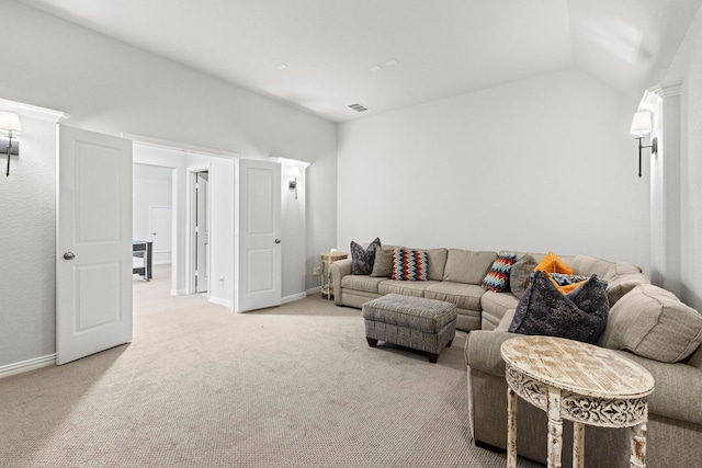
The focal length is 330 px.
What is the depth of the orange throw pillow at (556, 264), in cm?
322.9
